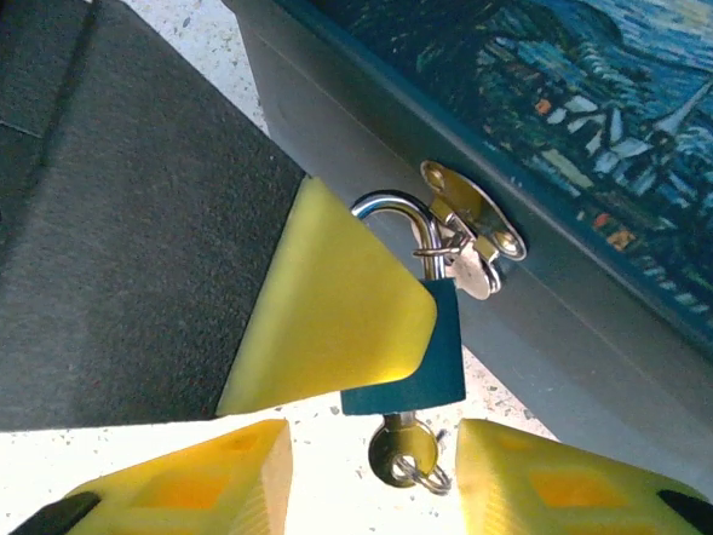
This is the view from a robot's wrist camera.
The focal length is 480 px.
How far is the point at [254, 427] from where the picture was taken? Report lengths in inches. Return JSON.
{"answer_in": 3.4}
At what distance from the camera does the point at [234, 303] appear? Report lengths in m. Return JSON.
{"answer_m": 0.063}
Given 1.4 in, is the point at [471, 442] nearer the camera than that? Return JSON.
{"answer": false}
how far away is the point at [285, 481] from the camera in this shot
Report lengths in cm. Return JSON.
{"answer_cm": 9.0}
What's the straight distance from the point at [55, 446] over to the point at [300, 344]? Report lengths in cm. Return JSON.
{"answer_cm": 20.1}
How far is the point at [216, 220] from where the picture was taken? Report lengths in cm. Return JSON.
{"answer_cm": 6.1}
